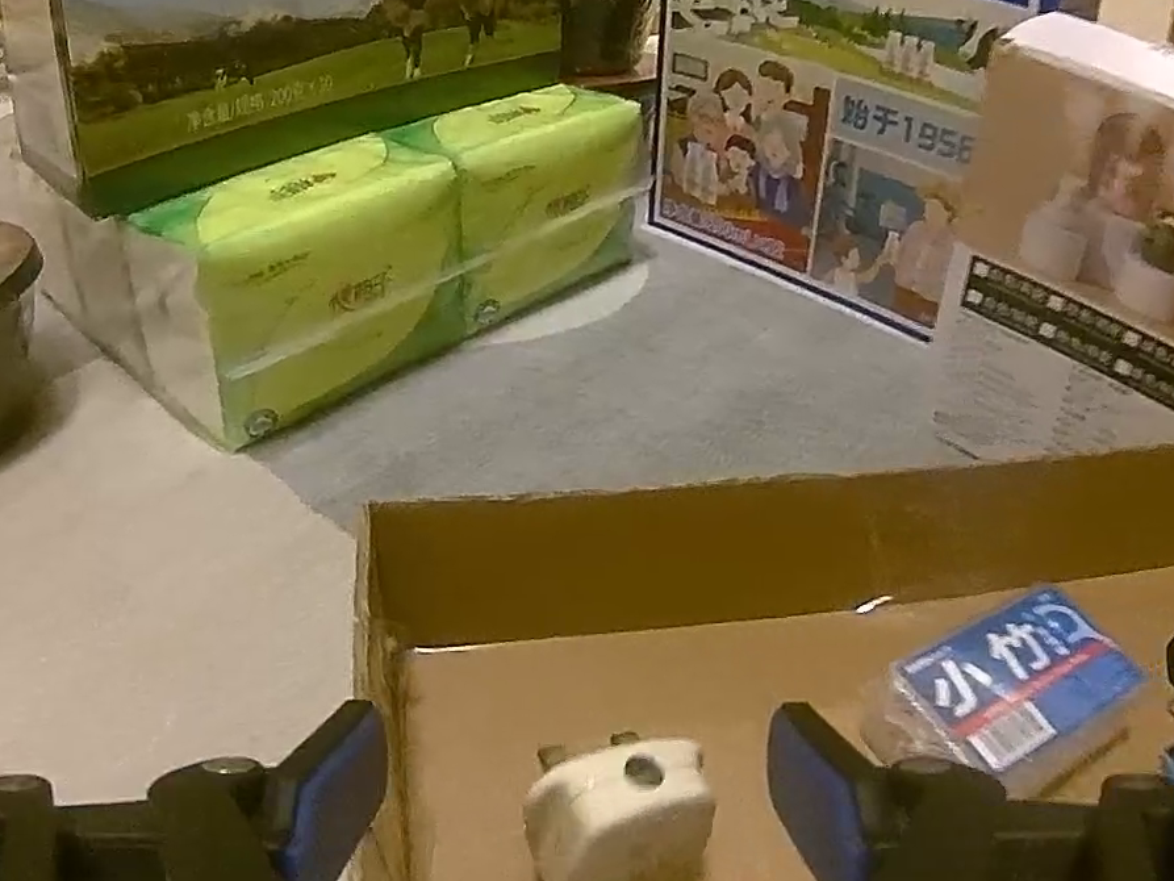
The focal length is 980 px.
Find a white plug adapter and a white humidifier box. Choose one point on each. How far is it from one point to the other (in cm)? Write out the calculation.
White plug adapter: pixel (625, 823), depth ≈ 21.0 cm
White humidifier box: pixel (1122, 229), depth ≈ 31.3 cm
Offset across the image ≈ 25.3 cm
Depth offset = 31.3 − 21.0 = 10.3 cm
Distance = √(offset across the image² + depth offset²) = √(25.3² + 10.3²) = 27.3 cm
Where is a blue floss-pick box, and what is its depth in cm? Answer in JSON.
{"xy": [1016, 683], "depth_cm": 26.3}
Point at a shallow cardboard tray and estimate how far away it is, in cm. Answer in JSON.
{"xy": [740, 531], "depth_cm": 29.6}
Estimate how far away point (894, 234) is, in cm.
47.0
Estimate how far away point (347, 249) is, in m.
0.379
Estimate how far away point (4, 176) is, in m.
0.411
